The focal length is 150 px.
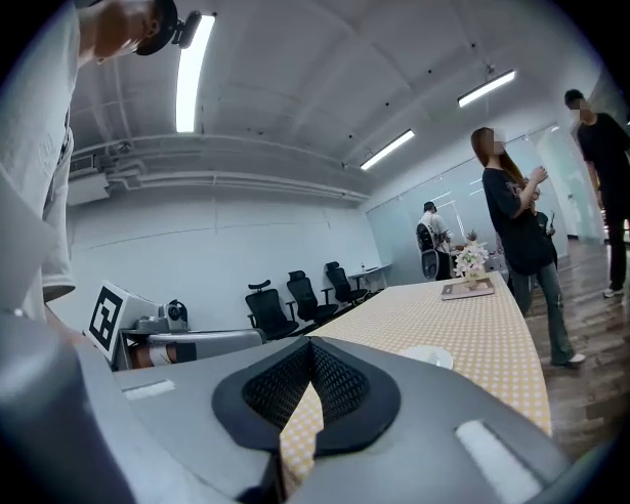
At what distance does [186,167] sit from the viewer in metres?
2.060

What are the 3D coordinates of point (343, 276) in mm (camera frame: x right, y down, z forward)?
(599, 502, 3165)

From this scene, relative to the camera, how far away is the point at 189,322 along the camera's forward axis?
1643mm

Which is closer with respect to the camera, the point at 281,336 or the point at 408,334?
the point at 408,334

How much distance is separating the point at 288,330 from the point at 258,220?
192.1cm

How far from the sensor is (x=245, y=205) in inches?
103.24

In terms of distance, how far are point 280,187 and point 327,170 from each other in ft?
4.901

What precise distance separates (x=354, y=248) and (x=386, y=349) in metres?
3.504

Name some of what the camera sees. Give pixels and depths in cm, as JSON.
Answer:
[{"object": "plate", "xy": [426, 354], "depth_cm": 30.2}]

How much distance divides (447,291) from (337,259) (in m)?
2.820

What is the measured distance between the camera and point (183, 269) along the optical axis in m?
1.808

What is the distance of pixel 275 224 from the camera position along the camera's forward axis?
2836mm

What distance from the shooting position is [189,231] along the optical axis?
6.499 feet

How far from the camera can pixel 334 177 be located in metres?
3.927

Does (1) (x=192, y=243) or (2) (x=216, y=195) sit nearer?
(1) (x=192, y=243)

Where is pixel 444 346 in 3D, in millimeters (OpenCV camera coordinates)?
(346, 249, 301)

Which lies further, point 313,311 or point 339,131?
point 339,131

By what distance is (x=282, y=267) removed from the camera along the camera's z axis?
2.665 metres
